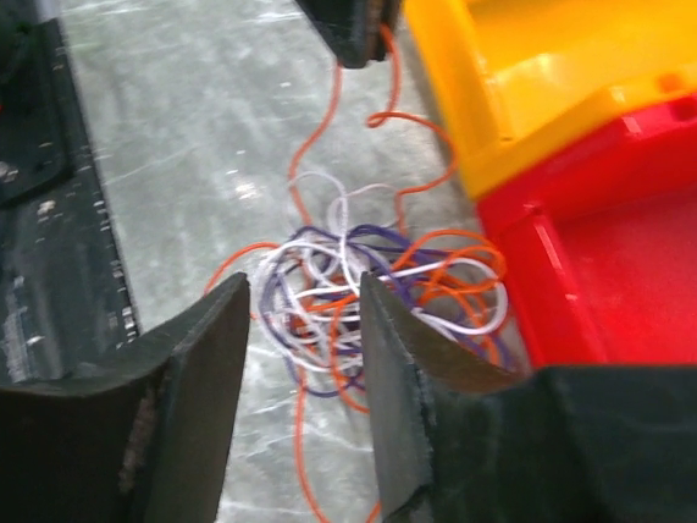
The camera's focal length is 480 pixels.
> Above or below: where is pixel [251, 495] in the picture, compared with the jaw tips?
Below.
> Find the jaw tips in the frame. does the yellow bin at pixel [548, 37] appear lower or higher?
Higher.
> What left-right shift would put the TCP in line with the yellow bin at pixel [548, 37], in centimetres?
11.5 to the right
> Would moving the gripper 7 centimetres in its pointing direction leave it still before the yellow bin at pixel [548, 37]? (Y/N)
Y.
